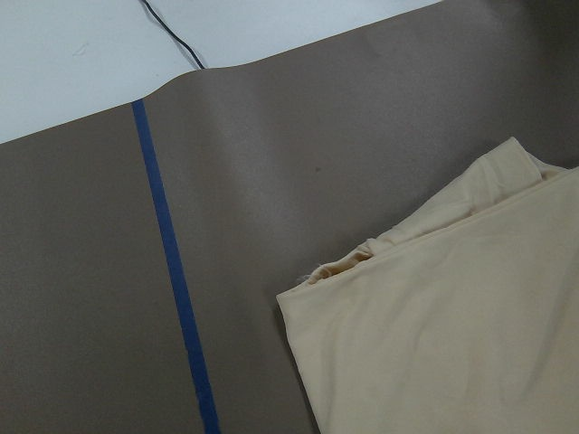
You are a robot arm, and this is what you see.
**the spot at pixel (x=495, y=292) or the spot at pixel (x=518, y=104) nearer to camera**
spot at pixel (x=495, y=292)

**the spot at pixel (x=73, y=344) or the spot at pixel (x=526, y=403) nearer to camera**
spot at pixel (x=526, y=403)

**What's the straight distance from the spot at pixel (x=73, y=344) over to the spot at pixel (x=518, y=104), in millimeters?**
369

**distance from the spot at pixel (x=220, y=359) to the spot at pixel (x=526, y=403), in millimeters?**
188

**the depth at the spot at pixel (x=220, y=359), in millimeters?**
273

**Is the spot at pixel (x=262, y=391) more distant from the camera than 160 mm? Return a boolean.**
True

